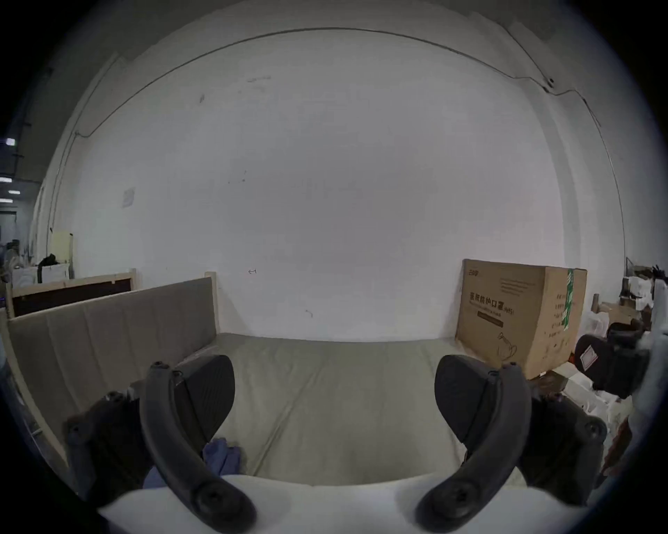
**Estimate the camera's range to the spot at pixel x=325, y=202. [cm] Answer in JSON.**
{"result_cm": 104.3}

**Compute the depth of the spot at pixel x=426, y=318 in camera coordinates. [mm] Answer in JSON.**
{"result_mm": 1079}

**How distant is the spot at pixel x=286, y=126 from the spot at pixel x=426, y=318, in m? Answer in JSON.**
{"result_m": 1.460}

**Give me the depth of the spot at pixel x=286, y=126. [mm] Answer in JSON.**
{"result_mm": 1008}

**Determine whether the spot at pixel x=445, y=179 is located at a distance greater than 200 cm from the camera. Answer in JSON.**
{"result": false}

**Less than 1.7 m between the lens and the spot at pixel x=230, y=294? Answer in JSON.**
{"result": true}

